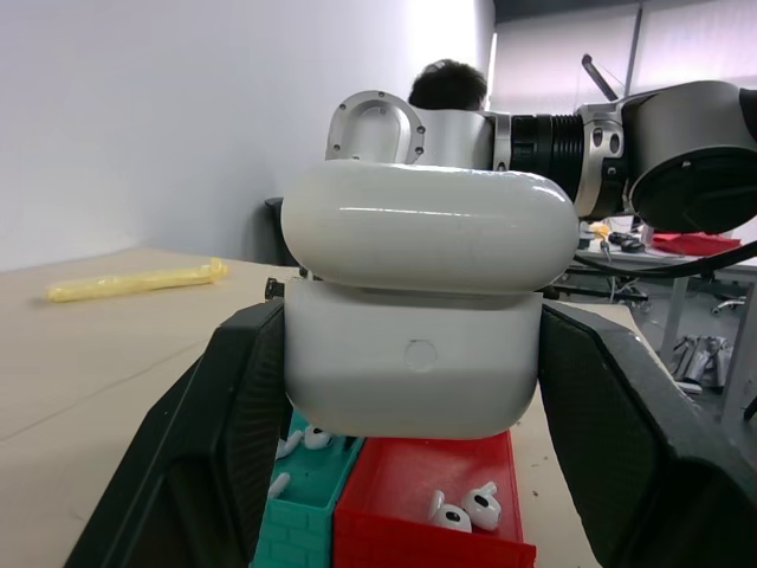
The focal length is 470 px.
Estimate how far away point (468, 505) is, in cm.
21.2
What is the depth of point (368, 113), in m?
0.267
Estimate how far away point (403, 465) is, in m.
0.259
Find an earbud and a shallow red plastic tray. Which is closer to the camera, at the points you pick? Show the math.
Earbud: at (481, 508), depth ≈ 20.9 cm
Shallow red plastic tray: at (382, 529), depth ≈ 16.6 cm
Depths: 16.6 < 20.9
Answer: shallow red plastic tray
